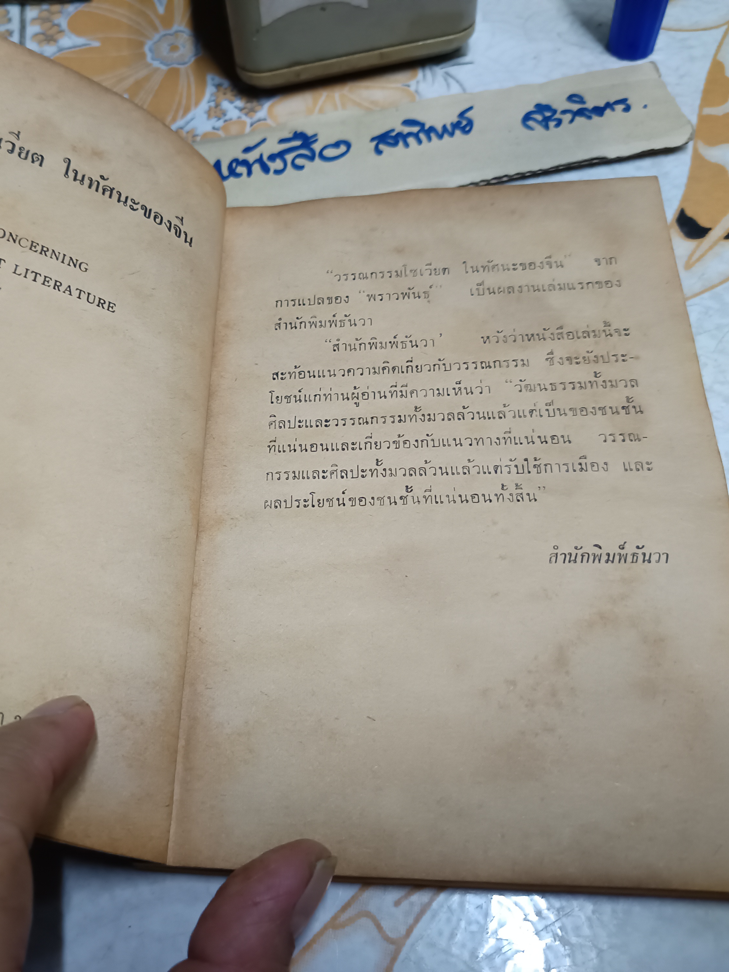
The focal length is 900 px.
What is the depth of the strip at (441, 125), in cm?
27.9
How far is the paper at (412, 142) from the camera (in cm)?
27.9
